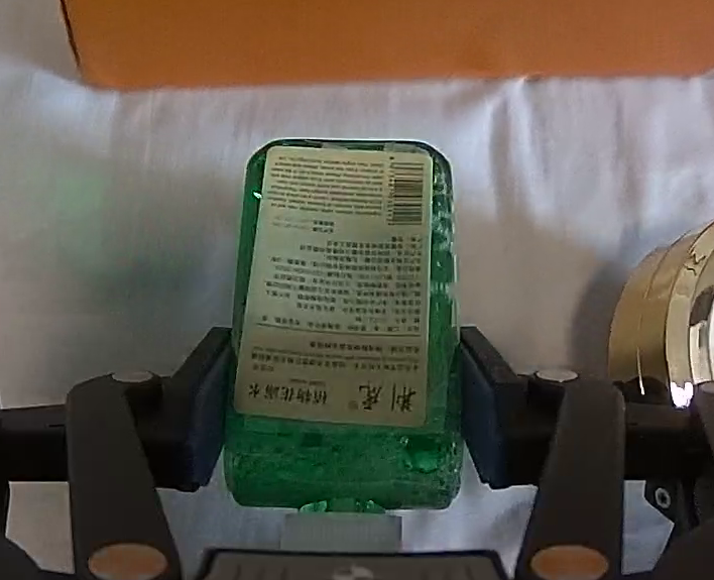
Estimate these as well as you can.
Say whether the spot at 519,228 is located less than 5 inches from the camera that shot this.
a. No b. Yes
a
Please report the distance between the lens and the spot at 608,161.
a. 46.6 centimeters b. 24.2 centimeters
b
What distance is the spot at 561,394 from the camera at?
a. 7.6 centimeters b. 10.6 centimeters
b
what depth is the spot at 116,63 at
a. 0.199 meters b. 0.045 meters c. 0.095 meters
a
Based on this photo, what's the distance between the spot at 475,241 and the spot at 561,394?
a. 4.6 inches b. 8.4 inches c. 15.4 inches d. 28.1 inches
a
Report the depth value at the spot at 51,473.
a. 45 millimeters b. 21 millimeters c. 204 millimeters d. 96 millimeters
d
